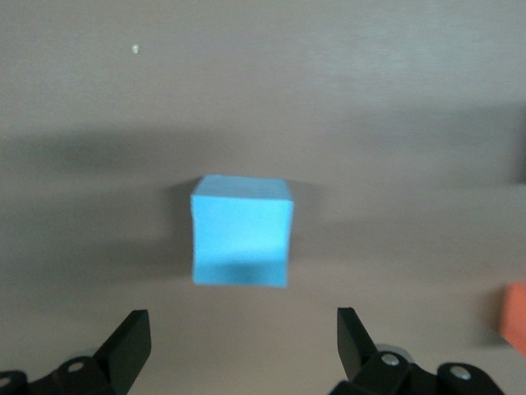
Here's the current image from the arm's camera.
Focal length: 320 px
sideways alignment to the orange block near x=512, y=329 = Right by 23 centimetres
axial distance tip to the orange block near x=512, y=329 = 11 centimetres
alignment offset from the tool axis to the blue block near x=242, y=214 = Left by 0 centimetres, up by 5 centimetres
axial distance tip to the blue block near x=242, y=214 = 3 centimetres
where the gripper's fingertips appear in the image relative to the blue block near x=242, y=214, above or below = Below
